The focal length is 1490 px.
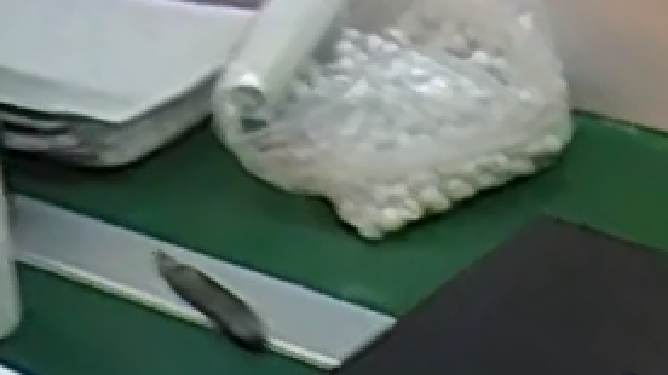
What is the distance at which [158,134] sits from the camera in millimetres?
716

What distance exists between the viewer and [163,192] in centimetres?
69.7

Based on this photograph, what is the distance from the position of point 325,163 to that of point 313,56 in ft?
0.28

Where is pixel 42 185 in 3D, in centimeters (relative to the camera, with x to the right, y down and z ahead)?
(-13.0, -0.1, 67.1)

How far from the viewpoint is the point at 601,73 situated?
0.71 metres

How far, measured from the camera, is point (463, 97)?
66.8cm

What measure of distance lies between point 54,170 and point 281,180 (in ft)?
0.36

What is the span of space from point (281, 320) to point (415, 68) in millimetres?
135

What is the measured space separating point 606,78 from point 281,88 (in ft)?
0.51

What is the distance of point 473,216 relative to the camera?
673 mm

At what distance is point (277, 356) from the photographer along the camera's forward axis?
0.57m

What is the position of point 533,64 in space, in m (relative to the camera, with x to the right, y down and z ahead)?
(0.092, -0.057, 0.678)

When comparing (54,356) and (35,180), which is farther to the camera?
(35,180)

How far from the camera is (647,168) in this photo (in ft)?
2.34

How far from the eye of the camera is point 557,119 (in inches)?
26.28

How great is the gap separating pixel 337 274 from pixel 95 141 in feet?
0.43

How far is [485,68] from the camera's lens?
2.269 ft

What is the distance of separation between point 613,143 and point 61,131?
25.9 centimetres

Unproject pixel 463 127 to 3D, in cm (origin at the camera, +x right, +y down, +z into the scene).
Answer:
(5.8, -2.7, 66.1)

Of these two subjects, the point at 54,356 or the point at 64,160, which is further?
the point at 64,160
